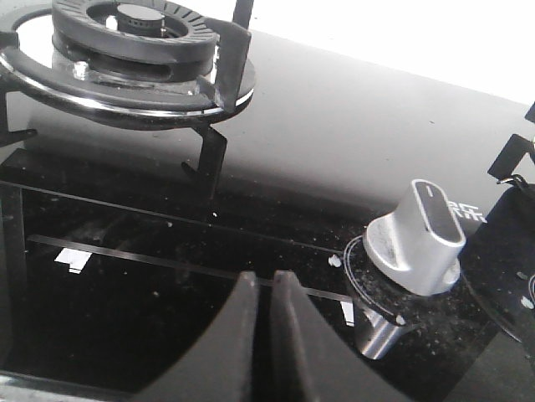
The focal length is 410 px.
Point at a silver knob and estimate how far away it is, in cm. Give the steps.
Pixel: (415, 243)
Endpoints: (389, 277), (452, 213)
Apparent size = √((452 − 389)² + (277 − 213)²) = 90 px
Physical size ≈ 3.6 cm
Distance = focal length × physical size ÷ apparent size = 410 × 3.6 ÷ 90 = 16.4 cm
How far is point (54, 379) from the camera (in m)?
0.12
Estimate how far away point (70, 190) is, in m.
0.18
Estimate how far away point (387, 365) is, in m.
0.15
